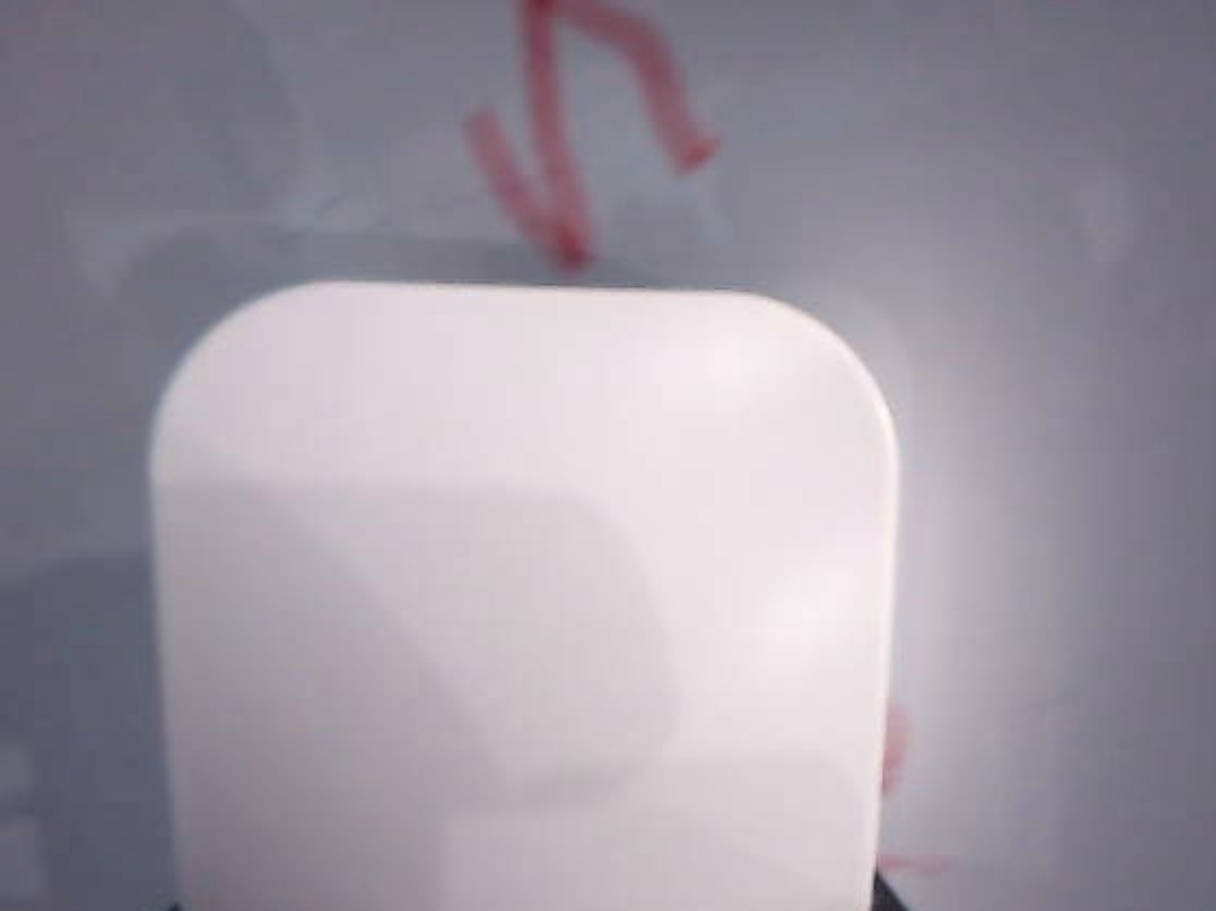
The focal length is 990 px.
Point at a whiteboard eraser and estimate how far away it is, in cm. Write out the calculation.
Location: (524, 565)
Edges: (162, 664), (885, 664)
Span in pixels = 885 − 162 = 723 px
True span ≈ 6.3 cm
Distance = focal length × true span / span in pixels = 990 × 6.3 / 723 = 8.6 cm
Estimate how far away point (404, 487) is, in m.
0.084
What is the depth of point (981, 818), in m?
0.166
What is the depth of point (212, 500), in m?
0.083
